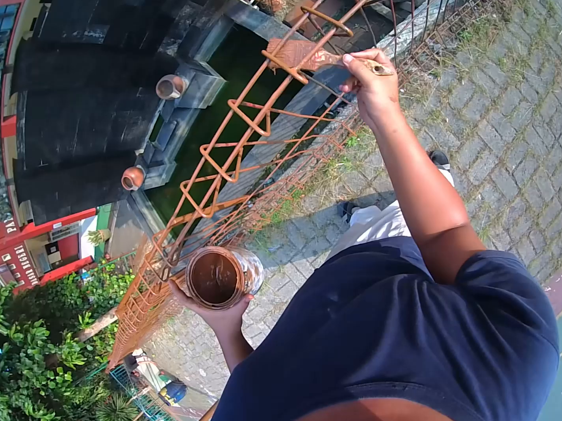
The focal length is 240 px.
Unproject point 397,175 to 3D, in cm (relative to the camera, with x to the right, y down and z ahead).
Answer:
(17.4, -5.2, 33.1)

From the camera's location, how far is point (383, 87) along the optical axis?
0.283 meters

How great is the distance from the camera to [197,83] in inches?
73.10

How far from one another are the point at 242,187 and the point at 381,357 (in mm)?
1906

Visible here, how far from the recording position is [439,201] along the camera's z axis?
0.296 metres

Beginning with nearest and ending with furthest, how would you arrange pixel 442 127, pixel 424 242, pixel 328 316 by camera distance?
1. pixel 328 316
2. pixel 424 242
3. pixel 442 127

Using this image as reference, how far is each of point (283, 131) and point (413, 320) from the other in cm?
165.5

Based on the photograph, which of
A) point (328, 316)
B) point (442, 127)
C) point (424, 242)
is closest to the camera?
point (328, 316)

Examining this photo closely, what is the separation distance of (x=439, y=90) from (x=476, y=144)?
326 mm

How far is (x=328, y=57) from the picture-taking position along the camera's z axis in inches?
11.85

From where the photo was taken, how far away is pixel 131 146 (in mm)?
2310

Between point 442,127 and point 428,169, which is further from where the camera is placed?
point 442,127

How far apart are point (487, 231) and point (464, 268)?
1.123 metres

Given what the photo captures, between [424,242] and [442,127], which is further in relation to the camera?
[442,127]

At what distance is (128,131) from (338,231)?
2345 mm

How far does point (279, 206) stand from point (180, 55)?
5.889ft

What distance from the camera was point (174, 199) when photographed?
3224 mm

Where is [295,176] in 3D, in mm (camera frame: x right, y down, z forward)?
(82, -187, 1328)

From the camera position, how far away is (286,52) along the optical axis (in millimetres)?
314

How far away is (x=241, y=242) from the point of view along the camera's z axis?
1.583 meters

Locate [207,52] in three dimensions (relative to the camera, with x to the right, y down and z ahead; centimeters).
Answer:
(-77.1, -164.3, 206.1)

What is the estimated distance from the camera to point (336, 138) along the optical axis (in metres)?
1.180
